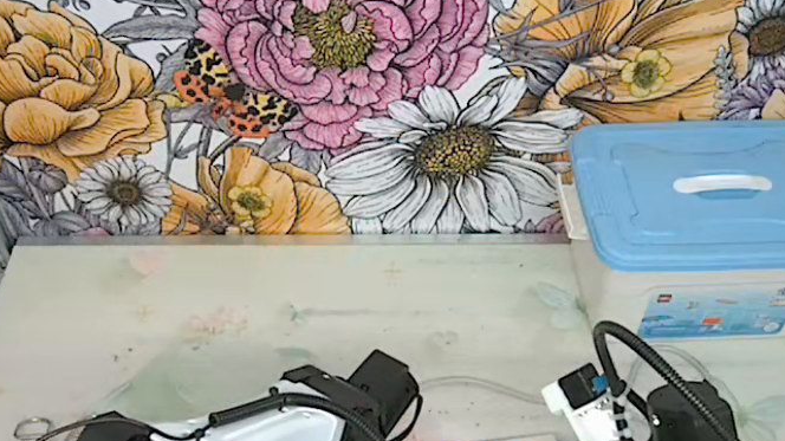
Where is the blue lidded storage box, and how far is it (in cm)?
(678, 229), 101.6 cm
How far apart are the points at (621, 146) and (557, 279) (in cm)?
19.4
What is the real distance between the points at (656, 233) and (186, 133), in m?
0.600
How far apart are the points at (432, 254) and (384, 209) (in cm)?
9.1
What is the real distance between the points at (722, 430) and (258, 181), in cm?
72.4
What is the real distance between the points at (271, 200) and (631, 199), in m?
0.489
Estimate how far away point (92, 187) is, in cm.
121.7
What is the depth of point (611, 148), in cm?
110.3
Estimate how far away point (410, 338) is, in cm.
113.9
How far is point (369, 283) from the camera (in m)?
1.188
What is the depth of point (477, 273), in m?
1.223
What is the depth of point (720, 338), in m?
1.104
